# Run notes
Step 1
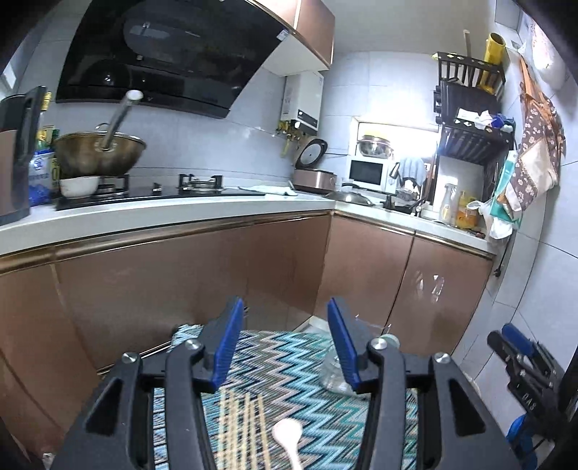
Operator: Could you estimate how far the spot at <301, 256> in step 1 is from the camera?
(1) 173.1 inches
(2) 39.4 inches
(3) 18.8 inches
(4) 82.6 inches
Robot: (2)
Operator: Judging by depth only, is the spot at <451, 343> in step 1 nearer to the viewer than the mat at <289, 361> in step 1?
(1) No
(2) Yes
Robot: (1)
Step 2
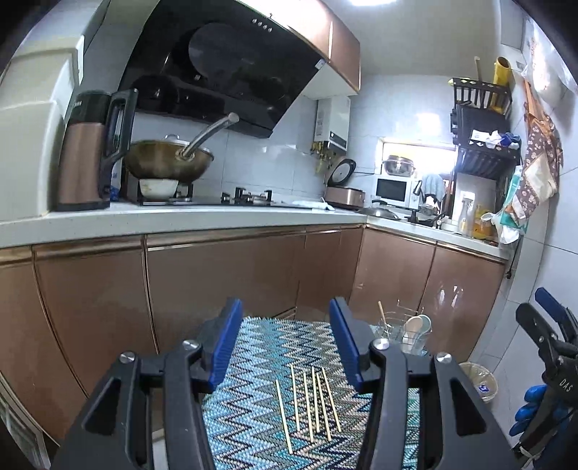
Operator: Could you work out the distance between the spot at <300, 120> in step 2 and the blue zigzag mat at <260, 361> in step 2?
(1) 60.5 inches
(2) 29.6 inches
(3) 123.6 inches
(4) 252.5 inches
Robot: (1)
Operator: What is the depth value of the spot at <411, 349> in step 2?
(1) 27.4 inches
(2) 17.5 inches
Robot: (2)
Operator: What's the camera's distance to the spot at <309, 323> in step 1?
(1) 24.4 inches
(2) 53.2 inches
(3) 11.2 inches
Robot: (2)
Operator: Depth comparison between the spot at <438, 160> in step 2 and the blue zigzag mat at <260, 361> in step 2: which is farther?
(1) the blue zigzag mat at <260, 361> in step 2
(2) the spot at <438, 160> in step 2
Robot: (2)
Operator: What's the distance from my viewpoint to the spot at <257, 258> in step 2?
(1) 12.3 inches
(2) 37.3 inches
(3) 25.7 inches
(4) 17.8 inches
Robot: (3)
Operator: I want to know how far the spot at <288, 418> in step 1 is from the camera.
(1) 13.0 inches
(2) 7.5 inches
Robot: (1)
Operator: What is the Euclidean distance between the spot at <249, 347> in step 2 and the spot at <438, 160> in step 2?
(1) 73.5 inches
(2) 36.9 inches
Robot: (1)
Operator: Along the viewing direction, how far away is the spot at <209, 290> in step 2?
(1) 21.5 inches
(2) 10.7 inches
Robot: (1)
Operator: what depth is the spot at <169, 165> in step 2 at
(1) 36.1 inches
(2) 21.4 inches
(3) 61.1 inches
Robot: (2)
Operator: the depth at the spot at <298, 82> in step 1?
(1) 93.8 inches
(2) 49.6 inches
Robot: (2)
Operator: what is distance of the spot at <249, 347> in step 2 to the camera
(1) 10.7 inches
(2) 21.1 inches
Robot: (2)
